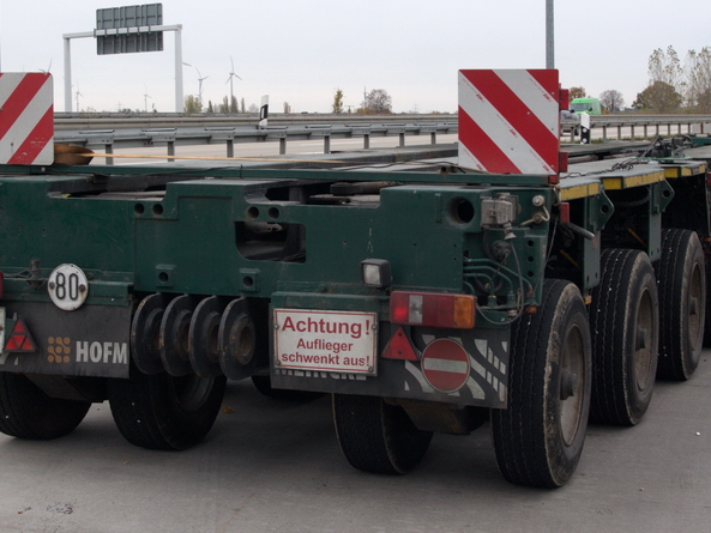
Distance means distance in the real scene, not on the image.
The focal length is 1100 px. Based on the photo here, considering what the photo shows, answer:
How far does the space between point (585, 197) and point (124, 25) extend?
5774cm

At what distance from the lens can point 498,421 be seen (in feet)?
15.5

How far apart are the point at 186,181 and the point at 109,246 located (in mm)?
454

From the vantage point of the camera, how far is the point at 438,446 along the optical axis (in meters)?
5.70

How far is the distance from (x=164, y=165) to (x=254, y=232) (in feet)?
2.10

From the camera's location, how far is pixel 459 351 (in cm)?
438

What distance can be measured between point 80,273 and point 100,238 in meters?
0.18

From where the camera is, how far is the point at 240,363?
4779 millimetres

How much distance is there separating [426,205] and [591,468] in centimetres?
173

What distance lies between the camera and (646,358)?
636cm

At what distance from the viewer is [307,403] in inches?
265

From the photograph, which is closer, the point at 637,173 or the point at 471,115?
the point at 471,115

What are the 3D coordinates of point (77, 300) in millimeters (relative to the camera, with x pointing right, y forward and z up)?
(-1234, 4951, -149)

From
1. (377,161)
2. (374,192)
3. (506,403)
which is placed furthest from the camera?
(377,161)

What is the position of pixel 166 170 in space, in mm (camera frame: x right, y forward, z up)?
(-923, 5418, 468)

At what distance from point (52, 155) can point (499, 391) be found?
259 centimetres

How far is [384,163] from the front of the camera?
21.6 feet

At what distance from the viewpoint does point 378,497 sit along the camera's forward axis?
4.87 metres

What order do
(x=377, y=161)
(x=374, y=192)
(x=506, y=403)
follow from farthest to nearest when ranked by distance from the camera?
(x=377, y=161) → (x=374, y=192) → (x=506, y=403)

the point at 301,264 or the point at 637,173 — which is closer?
the point at 301,264

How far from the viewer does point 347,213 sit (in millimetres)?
4599

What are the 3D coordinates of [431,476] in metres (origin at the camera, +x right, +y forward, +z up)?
(0.36, 5.17, -0.99)
